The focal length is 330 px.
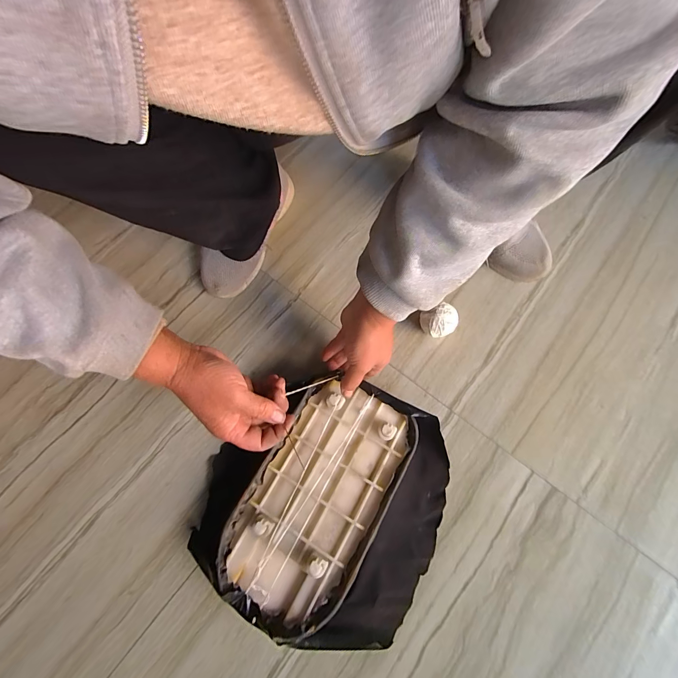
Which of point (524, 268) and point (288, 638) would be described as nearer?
point (288, 638)

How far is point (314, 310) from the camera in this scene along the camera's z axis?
0.513 metres

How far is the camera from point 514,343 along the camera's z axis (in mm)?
482

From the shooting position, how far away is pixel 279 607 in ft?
1.213

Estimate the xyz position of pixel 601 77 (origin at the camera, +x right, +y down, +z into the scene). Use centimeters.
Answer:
(13.1, -13.1, 16.5)

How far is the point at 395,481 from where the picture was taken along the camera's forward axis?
1.296 ft

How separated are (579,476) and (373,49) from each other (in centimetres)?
50.8

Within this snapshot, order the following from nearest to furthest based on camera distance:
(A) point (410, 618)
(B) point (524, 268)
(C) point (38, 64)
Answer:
(C) point (38, 64)
(A) point (410, 618)
(B) point (524, 268)

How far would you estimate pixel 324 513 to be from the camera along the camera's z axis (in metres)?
0.389

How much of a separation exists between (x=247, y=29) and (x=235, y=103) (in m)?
0.031

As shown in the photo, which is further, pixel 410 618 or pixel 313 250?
pixel 313 250

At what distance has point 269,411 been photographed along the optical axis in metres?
0.333

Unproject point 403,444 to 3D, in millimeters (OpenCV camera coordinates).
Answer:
(80, 131, 409)

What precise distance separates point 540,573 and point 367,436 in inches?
10.31

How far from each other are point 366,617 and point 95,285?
0.438 meters

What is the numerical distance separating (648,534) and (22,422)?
0.850 meters

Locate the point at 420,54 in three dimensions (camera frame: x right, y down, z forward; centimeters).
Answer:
(3.9, -13.8, 16.0)

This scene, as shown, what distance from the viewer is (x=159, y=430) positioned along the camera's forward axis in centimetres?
46.4

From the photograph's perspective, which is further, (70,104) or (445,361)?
(445,361)

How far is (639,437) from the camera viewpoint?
0.436 metres

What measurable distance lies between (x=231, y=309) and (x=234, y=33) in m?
0.395

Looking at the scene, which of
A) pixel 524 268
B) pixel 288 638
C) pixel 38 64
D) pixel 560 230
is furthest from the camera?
pixel 560 230

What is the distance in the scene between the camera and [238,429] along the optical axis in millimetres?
328
